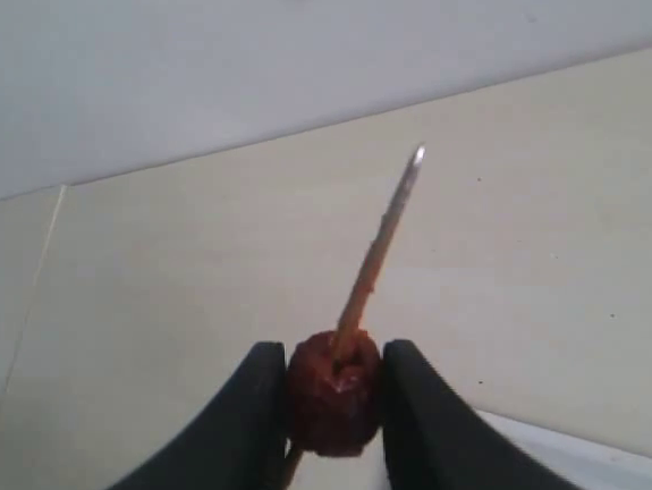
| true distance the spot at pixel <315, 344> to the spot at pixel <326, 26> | 25.1 centimetres. |
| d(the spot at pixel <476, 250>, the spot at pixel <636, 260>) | 8.1 centimetres. |
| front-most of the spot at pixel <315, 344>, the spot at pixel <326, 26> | The spot at pixel <315, 344>. |
